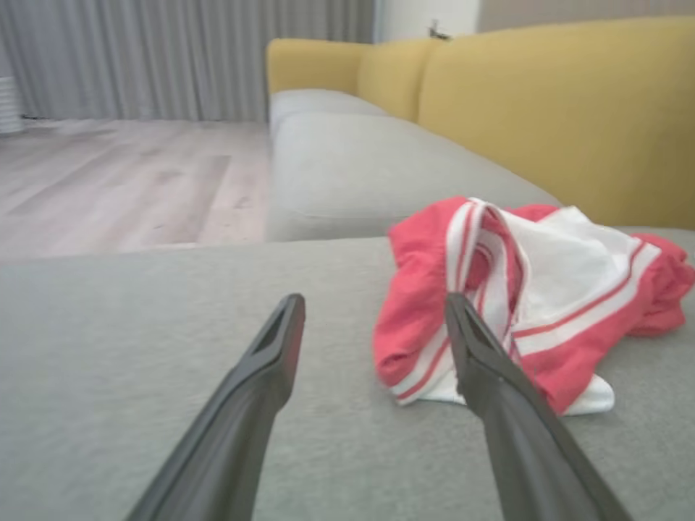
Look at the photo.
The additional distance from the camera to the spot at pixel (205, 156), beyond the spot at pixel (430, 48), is 69 cm.
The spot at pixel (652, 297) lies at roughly 22 cm from the camera.
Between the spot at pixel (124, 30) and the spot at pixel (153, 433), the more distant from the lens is the spot at pixel (124, 30).
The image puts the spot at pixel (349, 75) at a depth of 248 cm.
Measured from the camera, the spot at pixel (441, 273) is 18 cm away.
